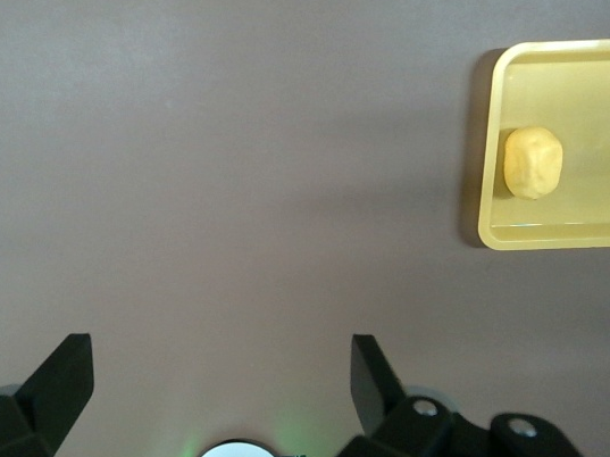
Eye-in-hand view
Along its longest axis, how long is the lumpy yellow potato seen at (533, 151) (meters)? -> 0.087 m
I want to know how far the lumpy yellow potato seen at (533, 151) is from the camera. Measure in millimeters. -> 526 mm
